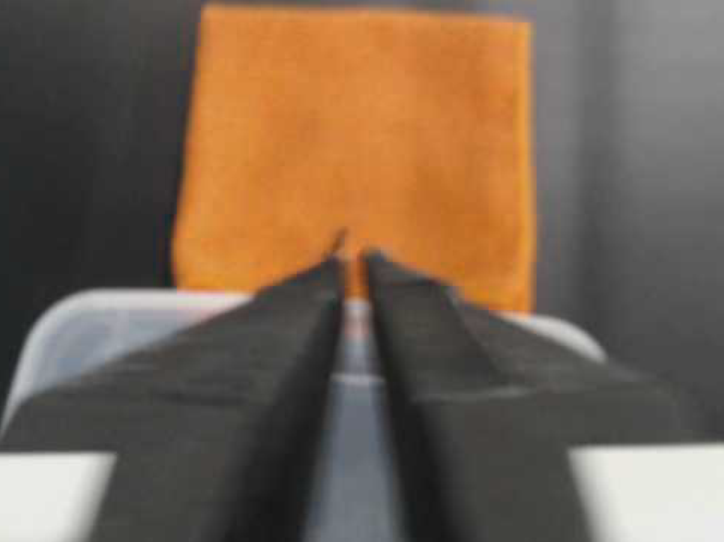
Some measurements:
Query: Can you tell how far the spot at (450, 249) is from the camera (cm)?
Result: 41.3 cm
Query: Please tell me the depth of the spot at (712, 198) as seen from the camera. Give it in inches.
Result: 16.8 in
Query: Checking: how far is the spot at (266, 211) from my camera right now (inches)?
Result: 16.4 in
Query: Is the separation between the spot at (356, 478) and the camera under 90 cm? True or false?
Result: true
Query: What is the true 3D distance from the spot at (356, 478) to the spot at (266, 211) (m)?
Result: 0.120 m
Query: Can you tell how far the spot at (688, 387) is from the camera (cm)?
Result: 39.7 cm
